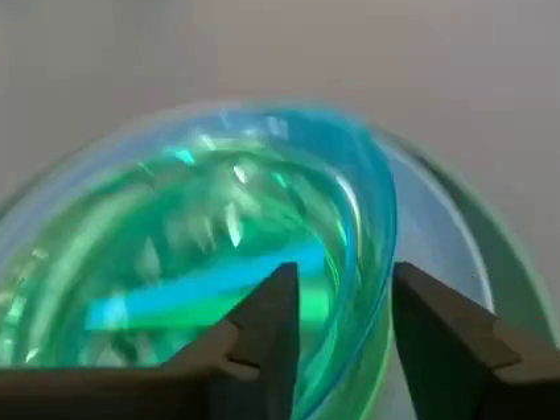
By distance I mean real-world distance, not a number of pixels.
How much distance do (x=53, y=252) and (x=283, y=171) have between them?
0.338ft

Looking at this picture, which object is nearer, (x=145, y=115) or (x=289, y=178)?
(x=289, y=178)

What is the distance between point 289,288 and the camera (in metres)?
0.09

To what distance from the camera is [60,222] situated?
0.19m

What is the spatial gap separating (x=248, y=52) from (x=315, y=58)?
52mm

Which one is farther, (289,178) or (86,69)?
(86,69)

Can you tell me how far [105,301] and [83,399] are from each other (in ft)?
0.50

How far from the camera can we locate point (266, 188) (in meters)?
0.20

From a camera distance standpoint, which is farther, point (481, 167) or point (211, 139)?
point (481, 167)

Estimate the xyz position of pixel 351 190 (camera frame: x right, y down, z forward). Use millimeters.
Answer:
(31, -8, 183)

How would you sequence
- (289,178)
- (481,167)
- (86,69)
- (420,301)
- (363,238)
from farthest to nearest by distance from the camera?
(86,69) → (481,167) → (289,178) → (363,238) → (420,301)

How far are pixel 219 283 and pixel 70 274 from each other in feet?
0.20

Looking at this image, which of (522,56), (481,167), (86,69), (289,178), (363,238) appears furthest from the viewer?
(86,69)

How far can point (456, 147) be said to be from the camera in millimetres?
251

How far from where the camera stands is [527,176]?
0.762 feet

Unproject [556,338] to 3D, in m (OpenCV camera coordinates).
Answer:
(0.123, 0.057, 0.182)

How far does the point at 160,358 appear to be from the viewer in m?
0.16

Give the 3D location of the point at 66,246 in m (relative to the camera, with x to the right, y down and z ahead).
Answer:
(-0.090, 0.015, 0.185)

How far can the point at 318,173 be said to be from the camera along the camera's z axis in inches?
7.52

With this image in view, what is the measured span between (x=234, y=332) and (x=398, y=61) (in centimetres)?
28.0

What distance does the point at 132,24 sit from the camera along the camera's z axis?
1.210 feet

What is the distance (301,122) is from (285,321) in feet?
0.46

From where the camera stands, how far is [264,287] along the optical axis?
3.55 inches
